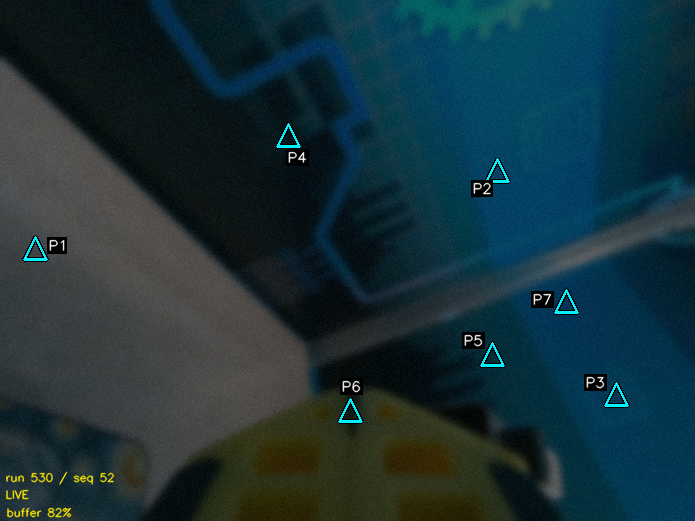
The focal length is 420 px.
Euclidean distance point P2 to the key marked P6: 0.634 m
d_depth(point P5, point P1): 0.416 m
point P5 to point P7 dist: 0.167 m
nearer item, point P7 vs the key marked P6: The key marked P6
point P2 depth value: 0.646 m
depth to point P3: 0.650 m
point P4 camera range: 0.540 m
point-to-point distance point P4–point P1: 0.305 m
